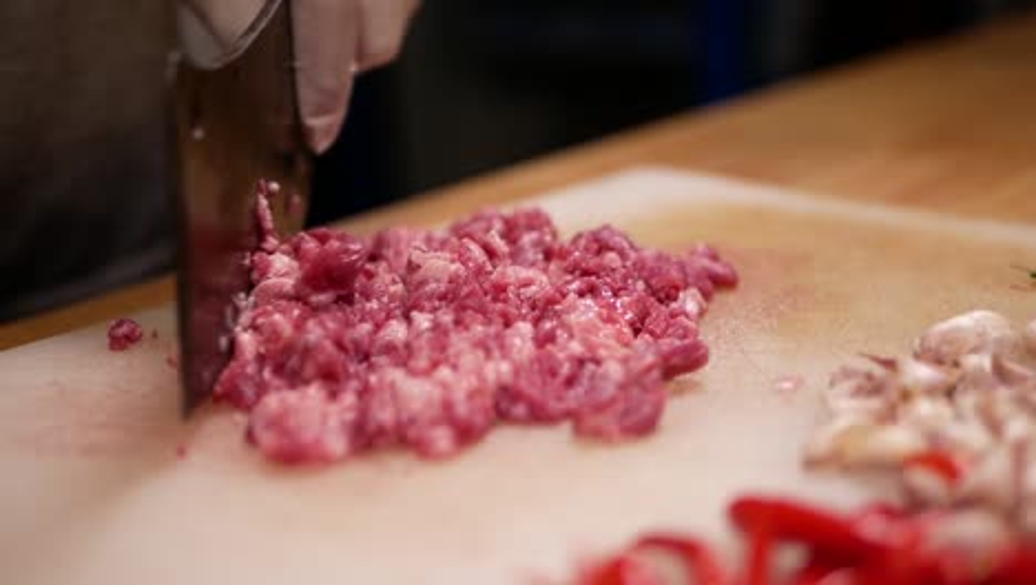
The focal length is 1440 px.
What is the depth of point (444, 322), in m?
0.341
